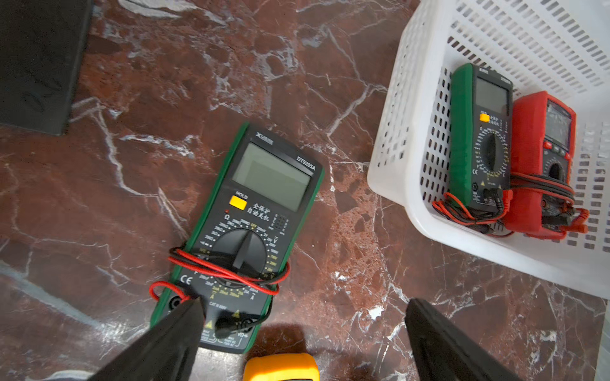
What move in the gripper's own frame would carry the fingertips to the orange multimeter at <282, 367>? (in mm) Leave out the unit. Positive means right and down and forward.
(-18, 131, 41)
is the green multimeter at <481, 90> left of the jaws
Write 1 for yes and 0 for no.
0
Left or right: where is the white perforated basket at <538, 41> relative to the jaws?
right
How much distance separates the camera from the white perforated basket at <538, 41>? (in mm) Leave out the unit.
241
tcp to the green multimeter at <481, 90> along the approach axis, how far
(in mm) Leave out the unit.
226
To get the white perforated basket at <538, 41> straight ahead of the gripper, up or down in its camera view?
up
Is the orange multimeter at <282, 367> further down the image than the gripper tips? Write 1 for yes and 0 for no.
1
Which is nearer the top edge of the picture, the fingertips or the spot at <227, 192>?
the spot at <227, 192>
